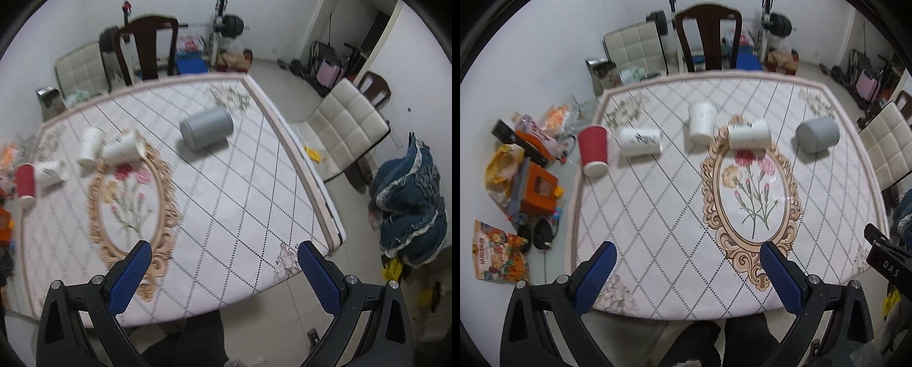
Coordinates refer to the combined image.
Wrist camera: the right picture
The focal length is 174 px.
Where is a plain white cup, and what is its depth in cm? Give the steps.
Position in the image: (701, 123)
Endpoints: (688, 121), (715, 125)
Span in the image = √((715 − 688)² + (125 − 121)²) = 27 px
True span ≈ 5.9 cm
Depth = focal length × true span / span in the image = 174 × 5.9 / 27 = 38.0 cm
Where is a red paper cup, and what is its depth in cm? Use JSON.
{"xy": [592, 150], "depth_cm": 36.3}
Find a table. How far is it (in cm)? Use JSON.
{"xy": [657, 226], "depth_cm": 34.5}
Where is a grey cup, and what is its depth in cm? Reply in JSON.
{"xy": [817, 134], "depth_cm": 29.9}
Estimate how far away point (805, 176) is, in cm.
34.2
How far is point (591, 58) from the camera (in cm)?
71.1
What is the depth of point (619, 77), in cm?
84.5
